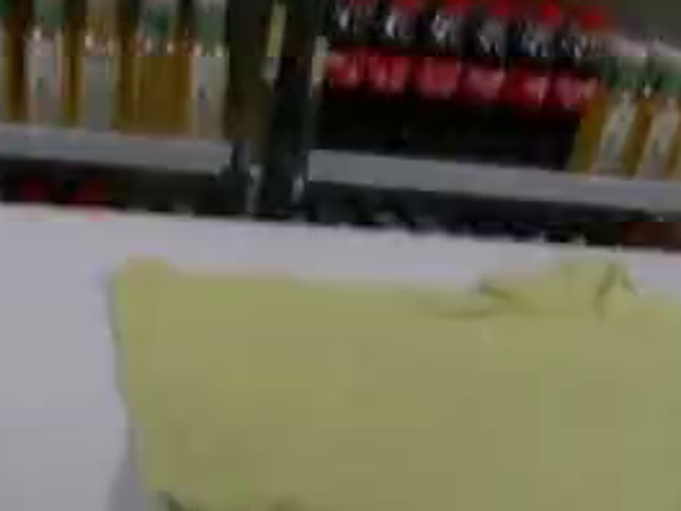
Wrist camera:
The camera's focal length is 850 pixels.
Range to the spot at (9, 96) (m)? Number only. 1.1
Depth order question: does the spot at (592, 127) come after the spot at (661, 378) going away from the camera? Yes.
Tell me the distance from the camera to the spot at (52, 212). I need it in m. Number only. 0.7
Depth estimate for the spot at (88, 205), please. I need it in m. Number only. 1.2
Find the depth of the spot at (581, 145). I need it in m. Number only. 1.4
Does the gap between the lens and the spot at (586, 112) exceed 1.9 m? No.
